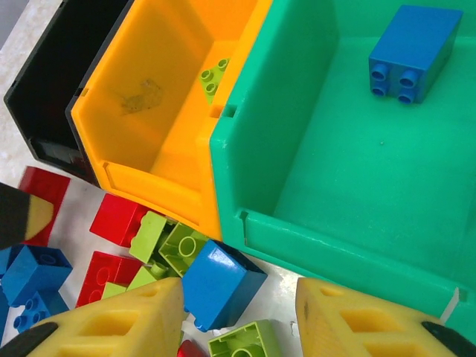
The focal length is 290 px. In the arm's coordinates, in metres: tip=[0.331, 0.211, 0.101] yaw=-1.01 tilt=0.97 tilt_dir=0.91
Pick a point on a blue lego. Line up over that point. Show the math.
Blue lego: at (223, 287)
Where the gripper would land: (309, 301)
Error right in the picture ≈ -0.040 m
Error up in the picture ≈ 0.008 m
Picture right, in the arm's axes = (cos(yaw), sin(yaw)) = (cos(-1.01), sin(-1.01)) = (0.532, -0.847)
Picture up, in the arm's axes = (-sin(yaw), cos(yaw)) = (0.847, 0.532)
Move = error right × picture right + error up × picture up = -0.040 × (0.532, -0.847) + 0.008 × (0.847, 0.532) = (-0.015, 0.038) m
Target = tip + move = (0.331, 0.211) + (-0.015, 0.038) = (0.316, 0.249) m
Length of the move = √((-0.015)² + 0.038²) = 0.041 m
Lined up before moving (within 0.02 m)? 0.041 ≥ 0.02, so no
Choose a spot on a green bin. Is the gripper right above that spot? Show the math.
Green bin: at (298, 239)
Where the gripper would land: (309, 301)
Error right in the picture ≈ 0.008 m, after correcting for the viewing angle (in raw pixels, the point is left of the landing spot)
Error up in the picture ≈ 0.026 m
Picture right, in the arm's axes = (cos(yaw), sin(yaw)) = (cos(-1.01), sin(-1.01)) = (0.532, -0.847)
Picture up, in the arm's axes = (-sin(yaw), cos(yaw)) = (0.847, 0.532)
Move = error right × picture right + error up × picture up = 0.008 × (0.532, -0.847) + 0.026 × (0.847, 0.532) = (0.026, 0.007) m
Target = tip + move = (0.331, 0.211) + (0.026, 0.007) = (0.357, 0.218) m
Length of the move = √(0.026² + 0.007²) = 0.027 m
Lined up (within 0.02 m)? 0.027 ≥ 0.02, so no
